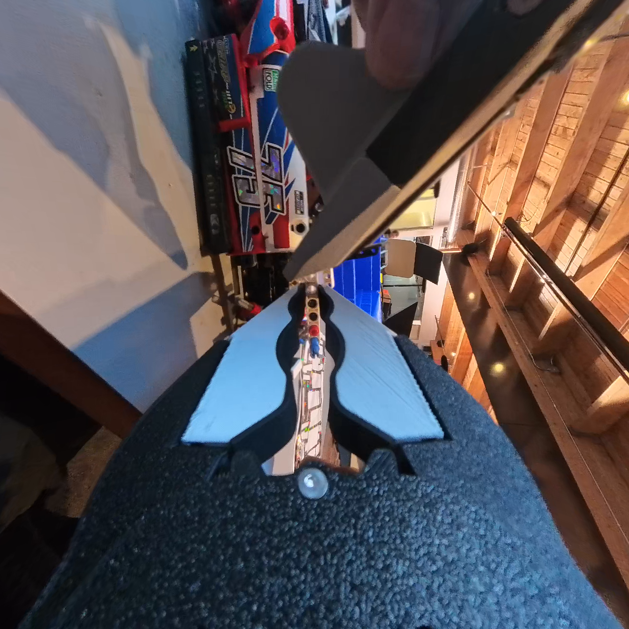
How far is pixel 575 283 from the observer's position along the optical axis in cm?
335.9

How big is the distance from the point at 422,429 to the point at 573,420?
16.283 feet

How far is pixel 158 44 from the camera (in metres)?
0.111

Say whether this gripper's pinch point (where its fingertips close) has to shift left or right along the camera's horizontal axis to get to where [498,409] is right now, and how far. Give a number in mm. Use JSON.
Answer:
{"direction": "right", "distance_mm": 2618}

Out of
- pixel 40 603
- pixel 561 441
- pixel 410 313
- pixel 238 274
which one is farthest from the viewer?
pixel 561 441

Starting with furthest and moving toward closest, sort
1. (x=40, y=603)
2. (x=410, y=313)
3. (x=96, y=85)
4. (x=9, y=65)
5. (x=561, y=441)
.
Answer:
(x=561, y=441), (x=410, y=313), (x=96, y=85), (x=9, y=65), (x=40, y=603)

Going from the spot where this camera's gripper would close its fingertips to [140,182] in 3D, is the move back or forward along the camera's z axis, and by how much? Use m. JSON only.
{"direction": "back", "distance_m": 0.050}

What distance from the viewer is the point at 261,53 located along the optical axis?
12.4 cm

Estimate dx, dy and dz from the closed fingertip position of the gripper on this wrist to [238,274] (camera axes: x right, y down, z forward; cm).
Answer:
(-5.0, -1.3, 2.2)

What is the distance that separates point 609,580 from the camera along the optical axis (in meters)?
2.602

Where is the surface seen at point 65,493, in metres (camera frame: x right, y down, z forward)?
(-0.644, 0.464, 0.683)

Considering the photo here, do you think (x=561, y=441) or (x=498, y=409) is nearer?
(x=561, y=441)

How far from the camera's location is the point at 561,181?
12.101 feet

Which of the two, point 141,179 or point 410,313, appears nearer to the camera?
point 141,179

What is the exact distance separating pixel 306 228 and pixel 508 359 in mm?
5344

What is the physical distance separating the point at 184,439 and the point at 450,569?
5.8 centimetres

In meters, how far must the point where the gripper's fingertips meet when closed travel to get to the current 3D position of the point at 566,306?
4.337

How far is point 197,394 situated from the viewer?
0.074 metres

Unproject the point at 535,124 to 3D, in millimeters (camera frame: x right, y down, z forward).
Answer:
(3553, -3047, 4243)

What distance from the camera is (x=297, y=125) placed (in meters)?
0.090

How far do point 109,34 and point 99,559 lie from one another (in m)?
0.148

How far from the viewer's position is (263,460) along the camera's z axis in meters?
0.073

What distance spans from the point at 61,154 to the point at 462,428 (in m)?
0.134

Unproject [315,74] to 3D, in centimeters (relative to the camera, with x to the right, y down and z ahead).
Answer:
(0.0, -7.5, 8.3)

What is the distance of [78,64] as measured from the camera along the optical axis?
0.265 feet

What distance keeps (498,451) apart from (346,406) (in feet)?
0.119

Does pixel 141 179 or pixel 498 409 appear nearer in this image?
pixel 141 179
